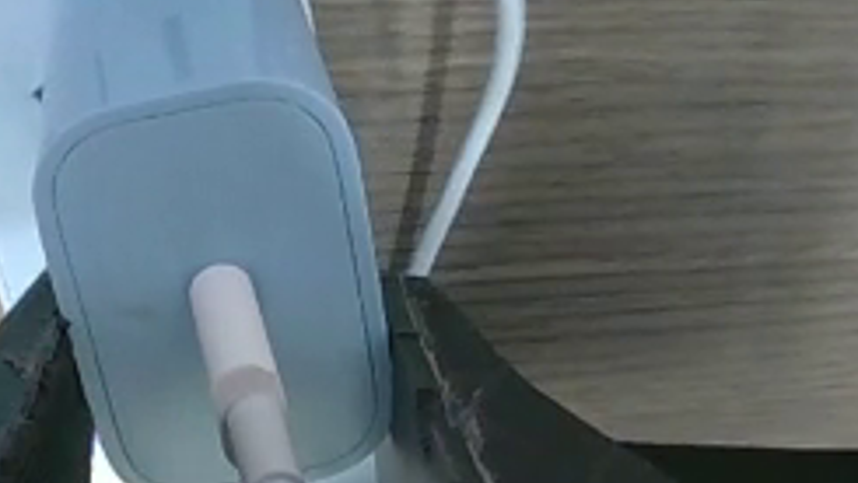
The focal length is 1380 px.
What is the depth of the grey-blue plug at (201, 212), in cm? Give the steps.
Physical size ≈ 2.7 cm
Edge pixels: (43, 246), (361, 178)
Size in the image = √((361 - 43)² + (246 - 178)²) = 325 px
Distance = focal length × physical size / size in the image = 1380 × 2.7 / 325 = 11.5 cm
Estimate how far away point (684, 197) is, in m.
0.21
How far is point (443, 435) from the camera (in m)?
0.10
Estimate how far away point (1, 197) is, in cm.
17.4
